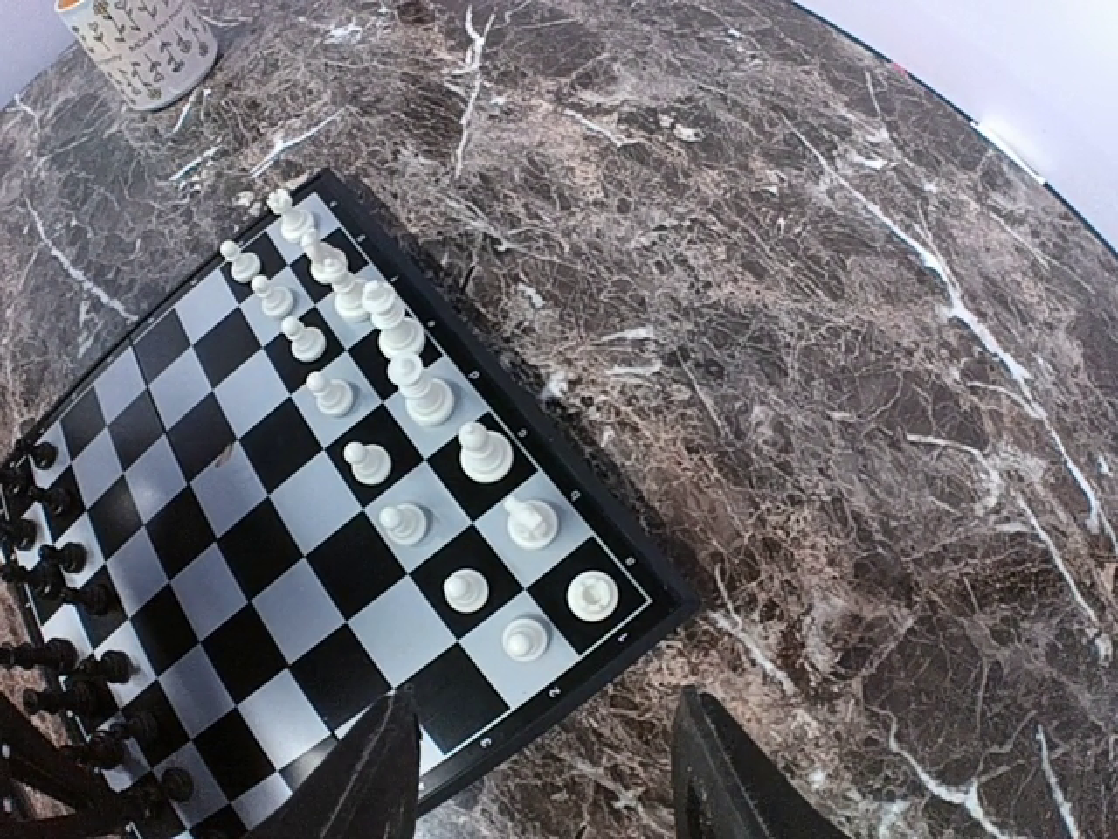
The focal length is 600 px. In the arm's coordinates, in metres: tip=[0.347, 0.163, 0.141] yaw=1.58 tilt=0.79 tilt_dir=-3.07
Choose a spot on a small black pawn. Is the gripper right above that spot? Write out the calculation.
Small black pawn: pixel (67, 558)
Going straight down, the gripper lands at: (567, 672)
Error right in the picture ≈ -0.241 m
Error up in the picture ≈ 0.029 m
Picture right, in the arm's axes = (cos(yaw), sin(yaw)) = (cos(1.58), sin(1.58)) = (-0.009, 1.000)
Picture up, in the arm's axes = (-sin(yaw), cos(yaw)) = (-1.000, -0.009)
Move = error right * picture right + error up * picture up = -0.241 * (-0.009, 1.000) + 0.029 * (-1.000, -0.009) = (-0.027, -0.241) m
Target = tip + move = (0.347, 0.163) + (-0.027, -0.241) = (0.320, -0.078) m
Distance to move = sqrt((-0.027)^2 + (-0.241)^2) = 0.243 m
Lined up (within 0.02 m)? 0.243 >= 0.02, so no
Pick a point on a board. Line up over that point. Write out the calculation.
Board: pixel (273, 612)
Going straight down, the gripper lands at: (567, 672)
Error right in the picture ≈ -0.117 m
Error up in the picture ≈ 0.017 m
Picture right, in the arm's axes = (cos(yaw), sin(yaw)) = (cos(1.58), sin(1.58)) = (-0.009, 1.000)
Picture up, in the arm's axes = (-sin(yaw), cos(yaw)) = (-1.000, -0.009)
Move = error right * picture right + error up * picture up = -0.117 * (-0.009, 1.000) + 0.017 * (-1.000, -0.009) = (-0.016, -0.117) m
Target = tip + move = (0.347, 0.163) + (-0.016, -0.117) = (0.331, 0.046) m
Distance to move = sqrt((-0.016)^2 + (-0.117)^2) = 0.118 m
Already lined up (within 0.02 m)? 0.118 >= 0.02, so no
